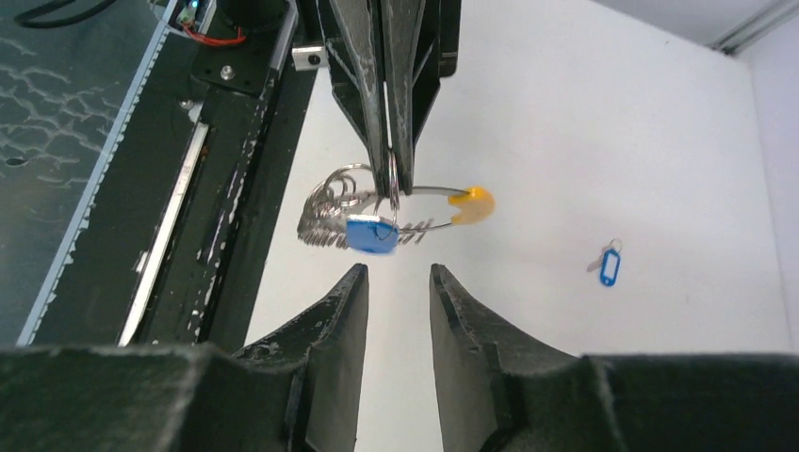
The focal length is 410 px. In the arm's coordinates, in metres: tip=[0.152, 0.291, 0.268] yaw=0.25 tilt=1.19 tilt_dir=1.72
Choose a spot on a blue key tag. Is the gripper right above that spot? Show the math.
Blue key tag: at (373, 234)
Where the gripper would land: (334, 317)
Offset right in the picture ≈ -0.009 m, ignoring height (the point only appears right of the landing spot because of the viewpoint)
Offset up in the picture ≈ 0.015 m
Picture right, in the arm's axes = (cos(yaw), sin(yaw)) = (cos(0.25), sin(0.25)) = (0.969, 0.247)
Picture up, in the arm's axes = (-sin(yaw), cos(yaw)) = (-0.247, 0.969)
Move = offset right × picture right + offset up × picture up = -0.009 × (0.969, 0.247) + 0.015 × (-0.247, 0.969) = (-0.012, 0.012) m
Target = tip + move = (0.152, 0.291) + (-0.012, 0.012) = (0.140, 0.303) m
Length of the move = √((-0.012)² + 0.012²) = 0.017 m
Lined up (within 0.02 m)? 0.017 < 0.02, so yes
